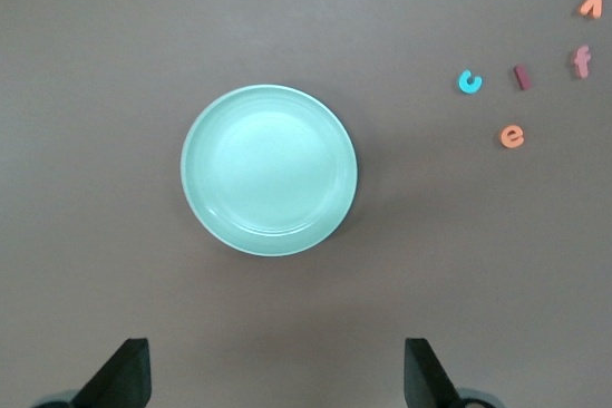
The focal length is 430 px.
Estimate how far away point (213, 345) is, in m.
0.56
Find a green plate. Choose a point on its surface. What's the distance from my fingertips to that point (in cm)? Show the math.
Where the fingertips would meet: at (278, 347), depth ≈ 16.4 cm
Green plate: at (269, 162), depth ≈ 50.3 cm
Ahead = object depth - fingertip depth = 50.3 - 16.4 = 33.9 cm
Right of the fingertips ≈ -3.2 cm
Down from the fingertips ≈ -8.8 cm
Distance = √(ahead² + right² + down²) = √(33.9² + (-3.2)² + (-8.8)²) = 35.2 cm
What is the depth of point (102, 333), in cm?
56.5
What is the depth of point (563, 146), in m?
0.50
